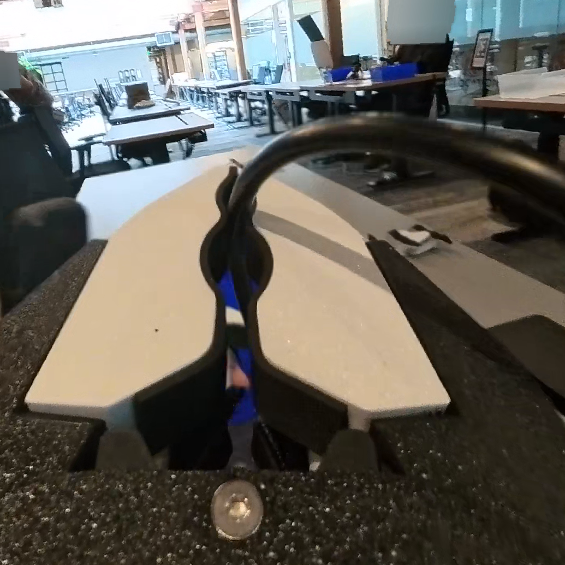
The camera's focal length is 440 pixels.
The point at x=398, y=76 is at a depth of 3.17 meters.
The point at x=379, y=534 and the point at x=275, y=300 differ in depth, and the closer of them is the point at x=379, y=534.
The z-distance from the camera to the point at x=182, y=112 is 3.89 meters.
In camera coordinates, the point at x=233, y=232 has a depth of 0.11 meters.
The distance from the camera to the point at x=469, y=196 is 3.09 meters.
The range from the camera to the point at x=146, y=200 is 1.29 meters.
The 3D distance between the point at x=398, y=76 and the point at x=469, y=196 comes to 1.02 meters.
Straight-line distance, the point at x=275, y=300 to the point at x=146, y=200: 1.30 meters.
